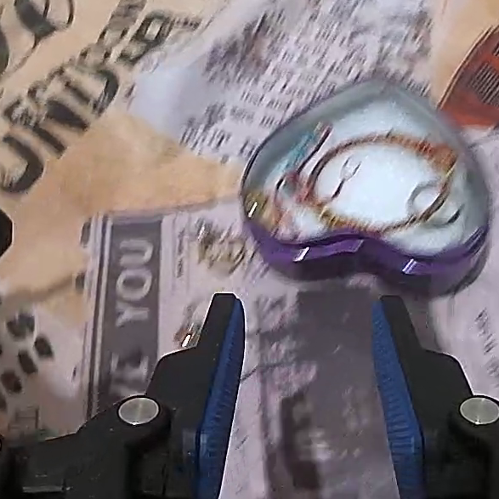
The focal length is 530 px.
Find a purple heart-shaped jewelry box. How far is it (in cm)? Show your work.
Position in the image: (366, 183)
Endpoints: (246, 170), (488, 194)
Size in the image = sqrt((488 - 246)^2 + (194 - 170)^2) = 243 px
Physical size: about 9.9 cm
Depth = focal length * physical size / size in the image = 530 * 9.9 / 243 = 21.6 cm
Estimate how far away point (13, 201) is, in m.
0.216
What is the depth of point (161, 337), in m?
0.202
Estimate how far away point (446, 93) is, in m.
0.274
